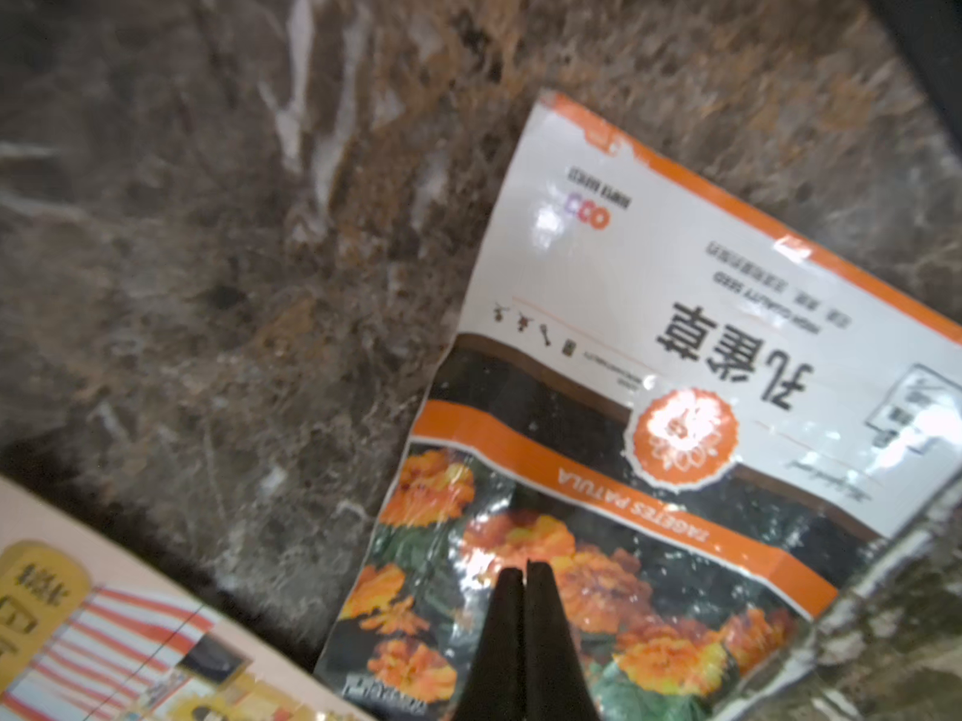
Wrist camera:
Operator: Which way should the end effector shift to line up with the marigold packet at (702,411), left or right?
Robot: right
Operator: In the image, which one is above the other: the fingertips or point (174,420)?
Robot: point (174,420)
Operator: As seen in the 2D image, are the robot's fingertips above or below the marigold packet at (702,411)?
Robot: below
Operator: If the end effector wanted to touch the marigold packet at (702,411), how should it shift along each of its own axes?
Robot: 1.5 inches to the right; 1.5 inches up; 0.5 inches forward
